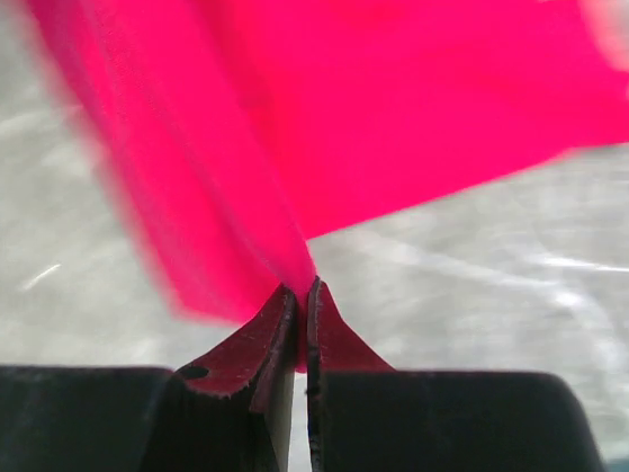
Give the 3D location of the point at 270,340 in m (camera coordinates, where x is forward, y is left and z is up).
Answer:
(0.092, 0.009, -0.022)

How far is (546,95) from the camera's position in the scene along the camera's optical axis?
0.876 feet

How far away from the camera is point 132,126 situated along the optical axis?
9.65 inches

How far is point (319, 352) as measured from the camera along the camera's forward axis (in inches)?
3.36

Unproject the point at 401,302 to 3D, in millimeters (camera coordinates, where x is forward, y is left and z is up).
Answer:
(306, -60, -46)

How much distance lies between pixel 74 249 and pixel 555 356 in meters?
0.347

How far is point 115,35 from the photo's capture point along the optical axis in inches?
9.04

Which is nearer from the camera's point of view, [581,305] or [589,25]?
[589,25]

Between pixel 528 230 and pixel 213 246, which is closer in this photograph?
pixel 213 246

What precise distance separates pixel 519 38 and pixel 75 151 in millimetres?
266

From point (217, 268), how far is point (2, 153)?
0.138 metres

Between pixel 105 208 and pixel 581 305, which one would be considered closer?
pixel 105 208

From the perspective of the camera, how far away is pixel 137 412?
32 mm

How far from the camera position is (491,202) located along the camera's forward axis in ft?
0.955

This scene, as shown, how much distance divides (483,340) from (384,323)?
3.06 inches

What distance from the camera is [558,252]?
12.11 inches

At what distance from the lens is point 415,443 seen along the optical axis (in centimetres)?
3.0
